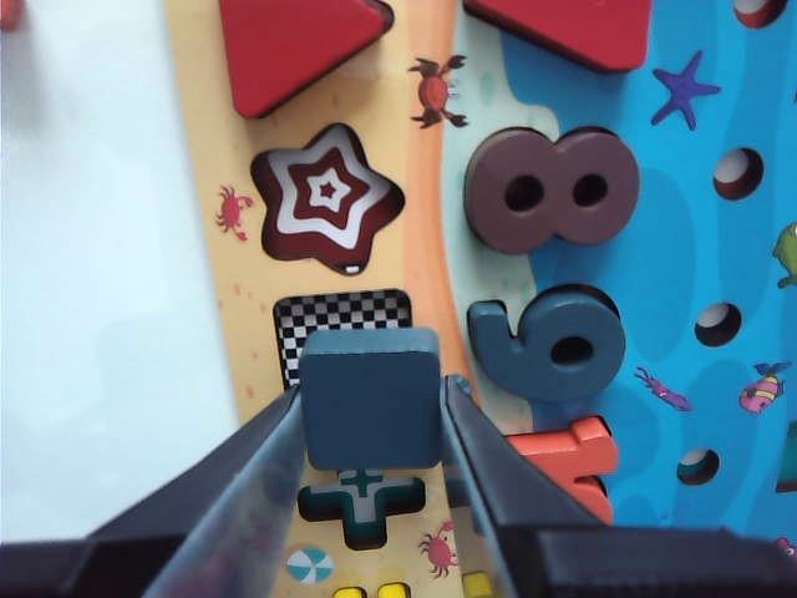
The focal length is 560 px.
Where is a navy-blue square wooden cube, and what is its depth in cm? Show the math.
Pixel: (369, 389)
Opposite edges: (369, 330), (372, 467)
Apparent span = sqrt((372 - 369)^2 + (467 - 330)^2) = 137 px
Real span ≈ 2.9 cm
Distance = focal length * real span / apparent span = 560 * 2.9 / 137 = 11.9 cm
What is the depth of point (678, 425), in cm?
15.9
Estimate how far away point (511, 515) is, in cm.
6.3
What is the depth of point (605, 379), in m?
0.144
